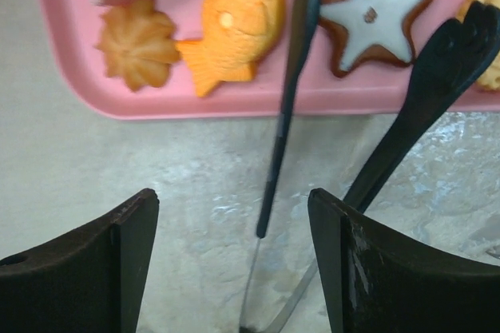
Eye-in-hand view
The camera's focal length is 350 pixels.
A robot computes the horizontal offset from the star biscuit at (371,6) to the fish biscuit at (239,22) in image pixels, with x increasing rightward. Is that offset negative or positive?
negative
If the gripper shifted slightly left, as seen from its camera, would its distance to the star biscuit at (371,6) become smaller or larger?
larger
